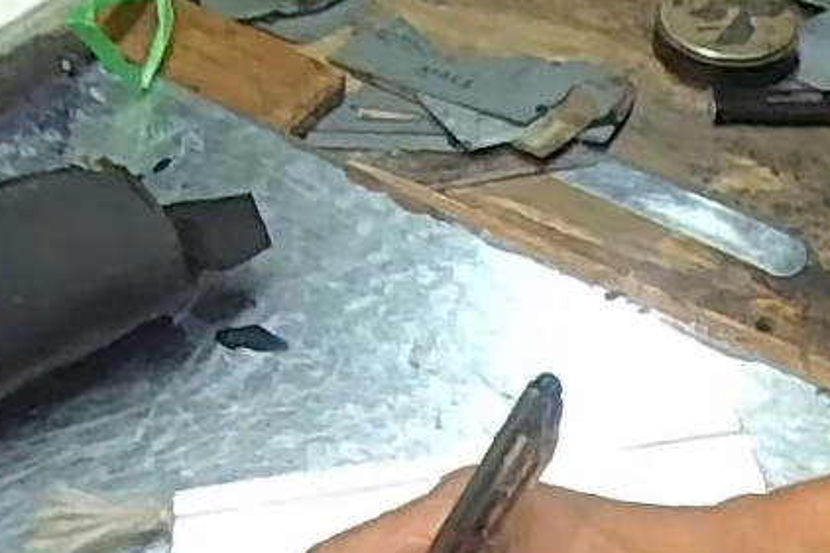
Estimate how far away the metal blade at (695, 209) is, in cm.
54.6
